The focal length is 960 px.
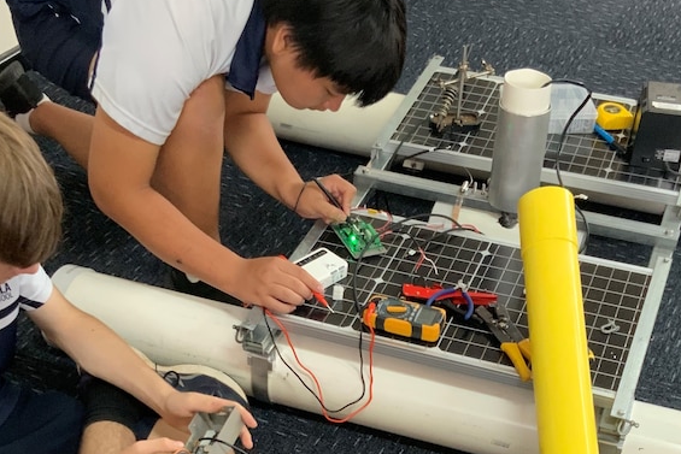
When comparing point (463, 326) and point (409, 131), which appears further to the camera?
point (409, 131)

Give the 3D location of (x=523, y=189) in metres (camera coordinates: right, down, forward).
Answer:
(0.33, -0.07, 1.72)

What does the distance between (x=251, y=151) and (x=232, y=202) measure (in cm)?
28

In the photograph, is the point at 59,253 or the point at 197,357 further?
the point at 59,253

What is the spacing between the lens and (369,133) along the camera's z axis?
2102mm

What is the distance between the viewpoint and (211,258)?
1.51m

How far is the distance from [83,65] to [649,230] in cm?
106

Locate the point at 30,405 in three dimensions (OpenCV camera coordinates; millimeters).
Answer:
(-457, 263, 1419)

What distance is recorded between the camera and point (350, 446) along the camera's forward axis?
1537mm

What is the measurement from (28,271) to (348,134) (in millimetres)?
1103

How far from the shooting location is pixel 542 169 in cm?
184

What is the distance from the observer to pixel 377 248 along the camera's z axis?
1644 millimetres

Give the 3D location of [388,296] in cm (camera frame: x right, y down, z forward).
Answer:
(8, 11, 155)

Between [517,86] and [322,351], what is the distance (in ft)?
1.80

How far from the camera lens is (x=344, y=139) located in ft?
7.00

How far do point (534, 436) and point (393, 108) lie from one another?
92 cm

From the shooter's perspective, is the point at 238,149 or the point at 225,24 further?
the point at 238,149

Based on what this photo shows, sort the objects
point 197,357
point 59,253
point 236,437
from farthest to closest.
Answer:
point 59,253 > point 197,357 > point 236,437

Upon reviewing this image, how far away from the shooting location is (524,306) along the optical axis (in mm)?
1540

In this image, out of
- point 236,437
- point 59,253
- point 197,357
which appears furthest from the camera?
point 59,253

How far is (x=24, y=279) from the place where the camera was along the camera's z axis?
133 centimetres

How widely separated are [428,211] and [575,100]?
378 millimetres

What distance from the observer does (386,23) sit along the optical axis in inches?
50.6
